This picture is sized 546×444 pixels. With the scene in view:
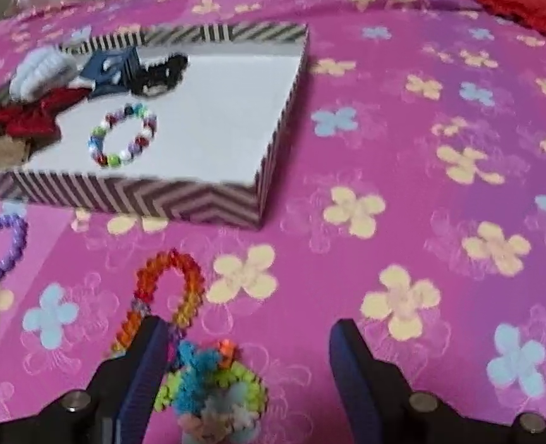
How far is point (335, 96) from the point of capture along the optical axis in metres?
0.313

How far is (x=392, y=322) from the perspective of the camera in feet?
0.586

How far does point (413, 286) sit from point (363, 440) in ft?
0.406

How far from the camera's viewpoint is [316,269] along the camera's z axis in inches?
7.98

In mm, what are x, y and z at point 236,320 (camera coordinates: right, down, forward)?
(-18, 49, 186)

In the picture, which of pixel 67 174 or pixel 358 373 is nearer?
pixel 358 373

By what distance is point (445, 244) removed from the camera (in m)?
0.207

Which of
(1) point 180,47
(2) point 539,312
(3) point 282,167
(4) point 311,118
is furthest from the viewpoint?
(1) point 180,47

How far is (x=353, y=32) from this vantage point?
41.0cm

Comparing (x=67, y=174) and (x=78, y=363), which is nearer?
(x=78, y=363)

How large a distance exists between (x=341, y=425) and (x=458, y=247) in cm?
11.9

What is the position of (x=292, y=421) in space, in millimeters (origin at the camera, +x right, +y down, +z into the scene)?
(10, 86, 151)

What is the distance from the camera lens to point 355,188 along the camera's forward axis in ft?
0.788

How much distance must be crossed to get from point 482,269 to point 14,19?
3.334 ft

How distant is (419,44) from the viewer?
0.384 meters

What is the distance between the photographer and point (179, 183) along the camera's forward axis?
0.202 meters

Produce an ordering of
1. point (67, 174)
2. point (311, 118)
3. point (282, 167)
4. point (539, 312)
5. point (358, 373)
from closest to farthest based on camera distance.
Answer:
1. point (358, 373)
2. point (539, 312)
3. point (67, 174)
4. point (282, 167)
5. point (311, 118)

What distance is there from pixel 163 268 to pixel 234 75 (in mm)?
215

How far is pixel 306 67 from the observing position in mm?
353

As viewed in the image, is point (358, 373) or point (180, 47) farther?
point (180, 47)

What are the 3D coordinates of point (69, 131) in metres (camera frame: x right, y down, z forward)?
(-0.187, -0.085, 0.315)

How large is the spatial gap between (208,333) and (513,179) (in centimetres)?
22.7

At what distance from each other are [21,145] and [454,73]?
0.414 metres
